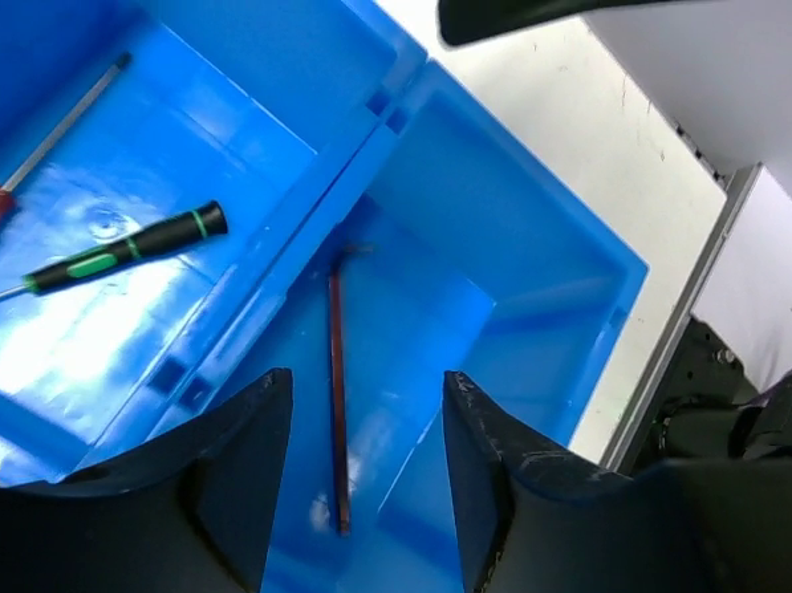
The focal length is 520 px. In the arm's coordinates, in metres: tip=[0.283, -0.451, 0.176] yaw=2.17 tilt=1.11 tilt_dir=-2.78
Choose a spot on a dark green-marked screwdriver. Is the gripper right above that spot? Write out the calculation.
Dark green-marked screwdriver: at (183, 231)
Spot straight below the gripper: (258, 396)
Offset right in the picture ~ -0.046 m
Offset up in the picture ~ 0.083 m
Picture right, in the arm's axes = (cos(yaw), sin(yaw)) = (cos(2.17), sin(2.17)) = (-0.564, 0.826)
Picture up, in the arm's axes = (-sin(yaw), cos(yaw)) = (-0.826, -0.564)
Move = offset right * picture right + offset up * picture up = -0.046 * (-0.564, 0.826) + 0.083 * (-0.826, -0.564) = (-0.043, -0.085) m
New position = tip + move = (0.283, -0.451) + (-0.043, -0.085) = (0.240, -0.536) m
Distance to move = sqrt((-0.043)**2 + (-0.085)**2) = 0.095 m
Lined up (within 0.02 m)? 0.095 >= 0.02, so no
